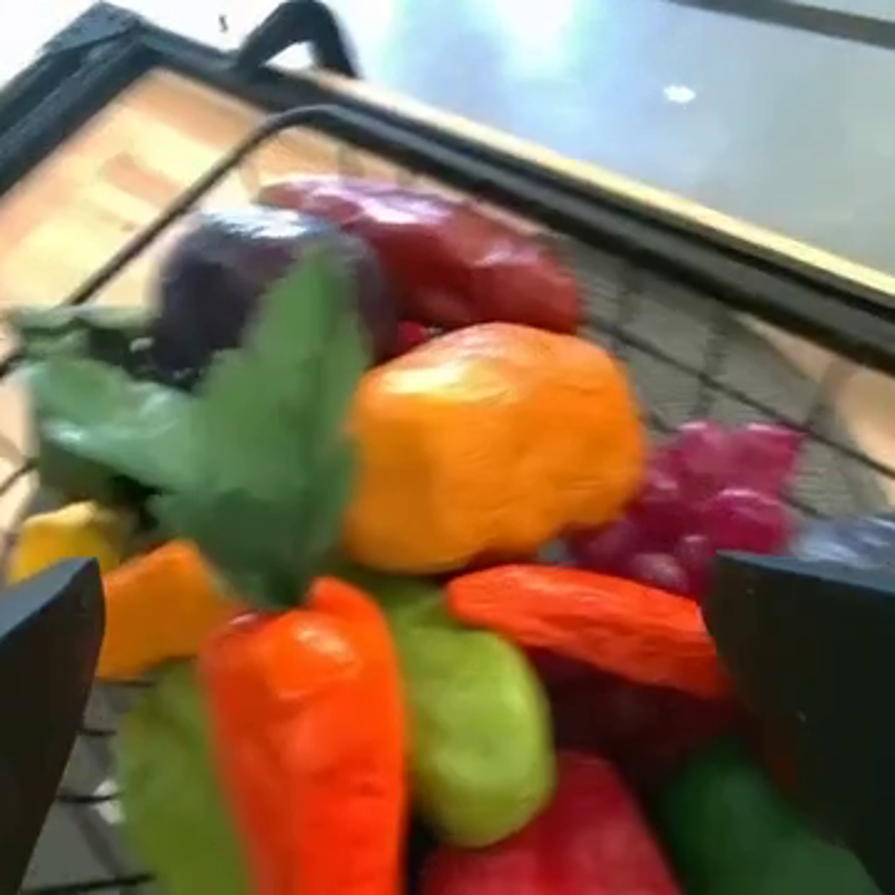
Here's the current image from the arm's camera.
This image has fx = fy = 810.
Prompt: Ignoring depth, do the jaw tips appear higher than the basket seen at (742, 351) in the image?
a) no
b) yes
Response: a

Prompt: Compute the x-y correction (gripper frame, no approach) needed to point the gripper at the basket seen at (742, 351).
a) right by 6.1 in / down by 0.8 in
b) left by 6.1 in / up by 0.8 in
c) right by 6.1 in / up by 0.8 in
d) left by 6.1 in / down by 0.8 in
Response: a

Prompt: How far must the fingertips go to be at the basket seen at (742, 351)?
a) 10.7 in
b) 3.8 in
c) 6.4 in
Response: a

